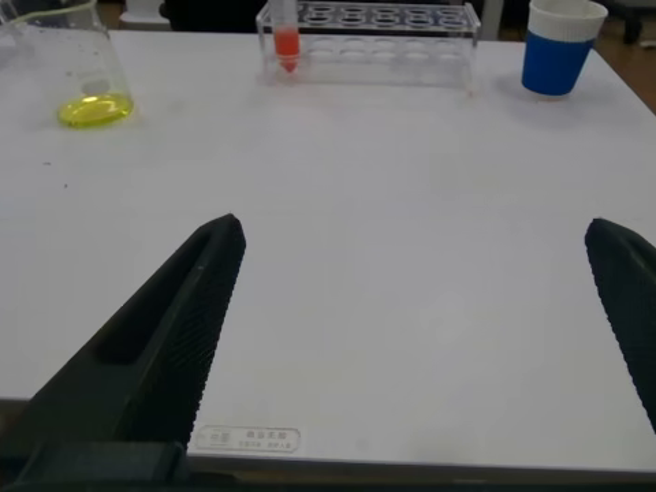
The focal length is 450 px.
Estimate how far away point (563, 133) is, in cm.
44.8
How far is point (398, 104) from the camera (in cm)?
48.6
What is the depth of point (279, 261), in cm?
31.1
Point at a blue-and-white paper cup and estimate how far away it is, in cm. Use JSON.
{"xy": [566, 21], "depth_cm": 43.1}
